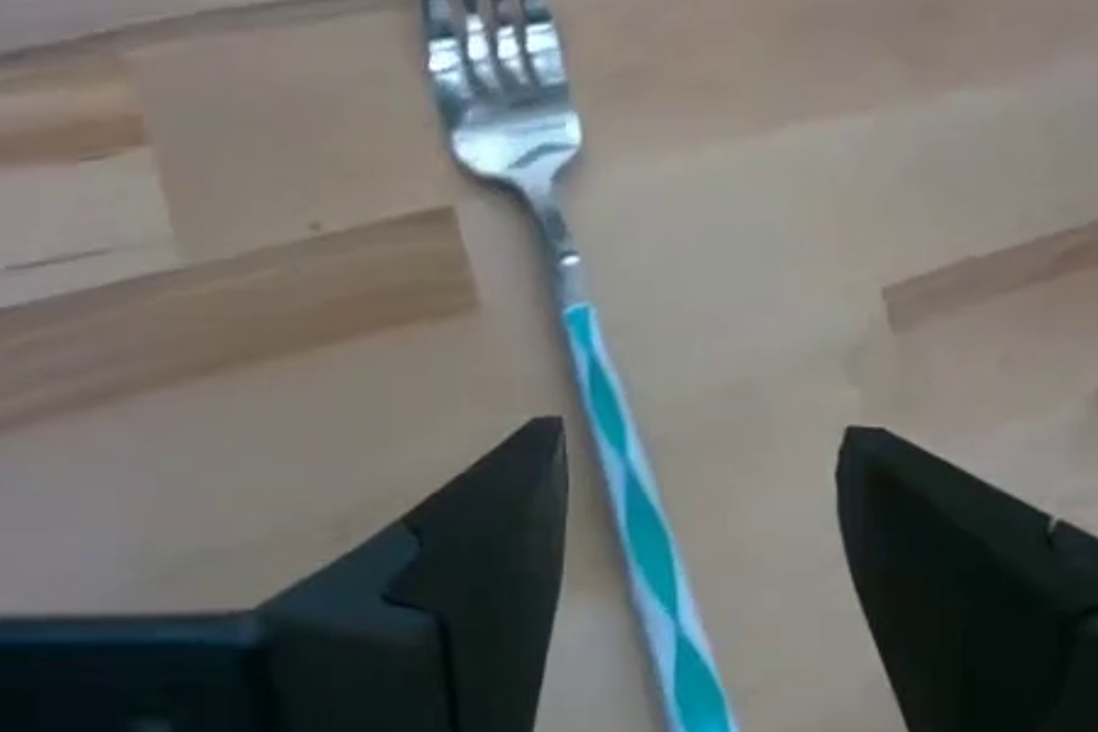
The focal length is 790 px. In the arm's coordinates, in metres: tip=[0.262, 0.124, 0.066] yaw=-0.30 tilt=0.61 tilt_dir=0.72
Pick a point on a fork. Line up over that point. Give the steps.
Fork: pixel (579, 333)
Going straight down, the gripper lands at: (581, 451)
Error right in the picture: about 0.000 m
Error up in the picture: about 0.025 m
Picture right, in the arm's axes = (cos(yaw), sin(yaw)) = (cos(-0.30), sin(-0.30)) = (0.955, -0.296)
Picture up, in the arm's axes = (-sin(yaw), cos(yaw)) = (0.296, 0.955)
Move = error right * picture right + error up * picture up = 0.000 * (0.955, -0.296) + 0.025 * (0.296, 0.955) = (0.007, 0.024) m
Target = tip + move = (0.262, 0.124) + (0.007, 0.024) = (0.269, 0.148) m
Distance to move = sqrt(0.007^2 + 0.024^2) = 0.025 m
Lined up already (within 0.02 m)? 0.025 >= 0.02, so no
